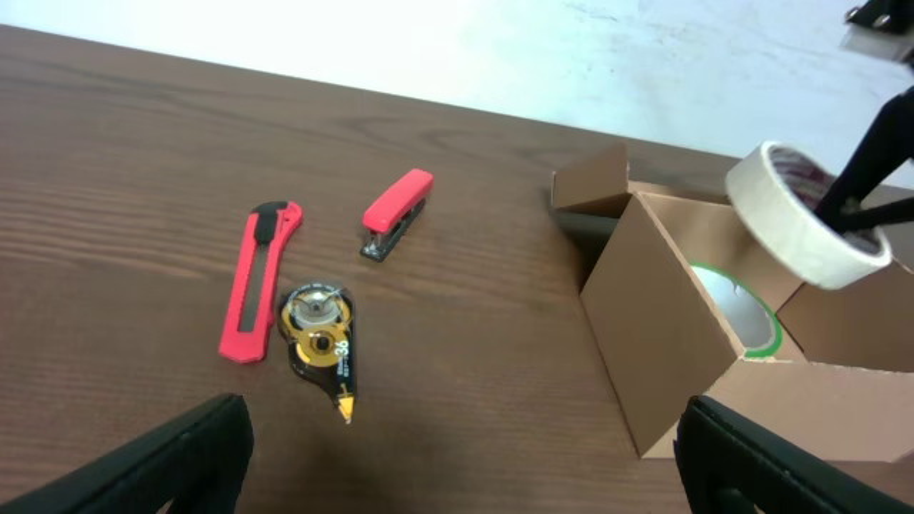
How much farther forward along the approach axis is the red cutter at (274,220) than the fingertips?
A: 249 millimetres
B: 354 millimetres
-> A
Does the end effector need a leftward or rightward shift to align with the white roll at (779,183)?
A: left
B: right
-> B
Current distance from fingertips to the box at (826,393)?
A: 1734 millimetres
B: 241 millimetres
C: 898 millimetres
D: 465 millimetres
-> B
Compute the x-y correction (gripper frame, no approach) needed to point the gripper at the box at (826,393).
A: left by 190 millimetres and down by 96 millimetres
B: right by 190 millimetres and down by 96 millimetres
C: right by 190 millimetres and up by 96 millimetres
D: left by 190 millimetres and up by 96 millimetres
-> B
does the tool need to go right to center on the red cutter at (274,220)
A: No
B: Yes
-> A
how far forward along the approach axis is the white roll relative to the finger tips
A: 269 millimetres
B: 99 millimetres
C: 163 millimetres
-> C
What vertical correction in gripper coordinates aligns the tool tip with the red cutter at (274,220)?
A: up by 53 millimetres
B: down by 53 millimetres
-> B
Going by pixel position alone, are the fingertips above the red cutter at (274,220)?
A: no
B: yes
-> A
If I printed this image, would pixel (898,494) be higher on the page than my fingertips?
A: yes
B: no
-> B
